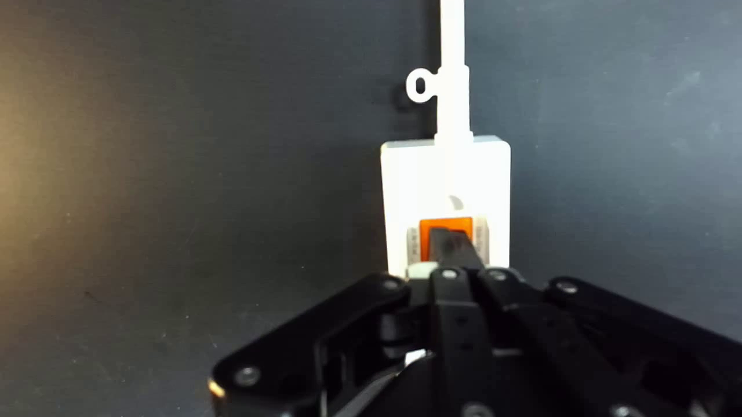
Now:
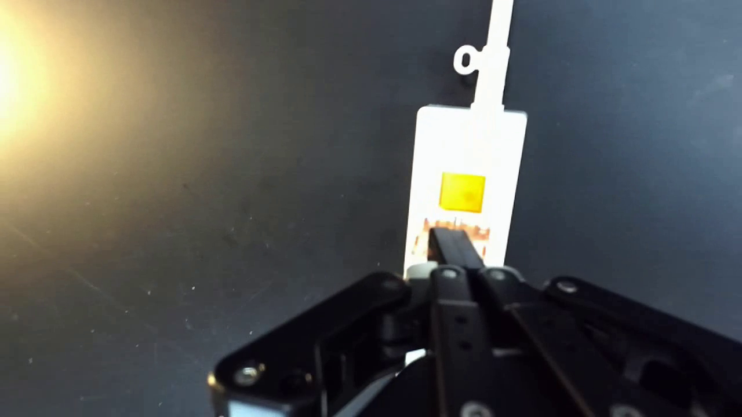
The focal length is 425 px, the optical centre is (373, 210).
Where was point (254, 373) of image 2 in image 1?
on the gripper
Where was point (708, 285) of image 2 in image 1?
[707, 289]
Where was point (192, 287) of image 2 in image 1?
out of view
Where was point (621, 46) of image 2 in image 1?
[587, 52]
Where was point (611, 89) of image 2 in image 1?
[583, 100]
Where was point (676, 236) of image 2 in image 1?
[670, 246]
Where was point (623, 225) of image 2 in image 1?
[616, 244]
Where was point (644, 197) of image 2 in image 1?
[633, 210]
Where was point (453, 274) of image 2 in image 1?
on the gripper
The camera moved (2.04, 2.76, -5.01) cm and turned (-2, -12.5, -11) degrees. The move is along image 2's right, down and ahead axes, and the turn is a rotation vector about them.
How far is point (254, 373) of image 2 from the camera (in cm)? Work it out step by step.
Same point in image 1: it moves with the camera, so can't triangulate
Depth ≈ 8.6 cm
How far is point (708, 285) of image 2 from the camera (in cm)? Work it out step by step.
Same point in image 1: (707, 289)
Lens distortion: small
Corrected for the turn = (707, 289) rotated by (2, 12.5, 11) degrees = (859, 376)
Disparity in x = 859 - 708 = 151 px
Pixels from centre = 859 - 373 = 486 px
Depth = (focal length · move right - pixels from centre · move ahead) / disparity = (425 · 2.04 - 486 · (-5.01)) / 151 = (867 - (-2434.86)) / 151 = 3301.86 / 151 = 21.9 cm
